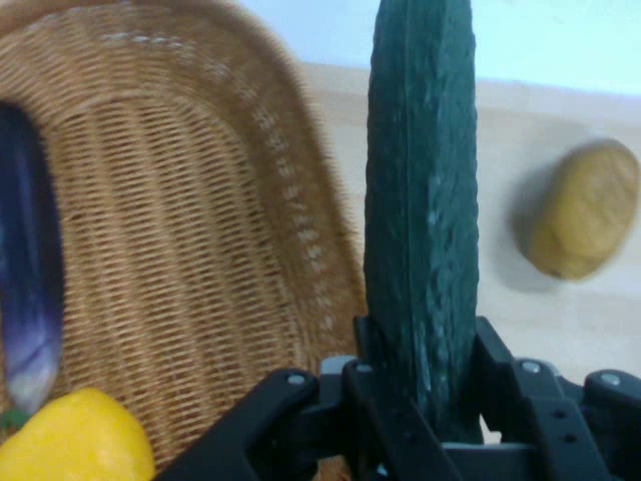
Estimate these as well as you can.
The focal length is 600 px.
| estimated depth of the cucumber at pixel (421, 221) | 155 millimetres |
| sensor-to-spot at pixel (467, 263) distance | 159 millimetres |
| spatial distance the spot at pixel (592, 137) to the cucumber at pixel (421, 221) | 302 millimetres |
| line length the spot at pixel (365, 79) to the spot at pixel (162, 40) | 134 millimetres |
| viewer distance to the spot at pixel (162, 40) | 392 millimetres |
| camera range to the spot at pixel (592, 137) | 406 millimetres |
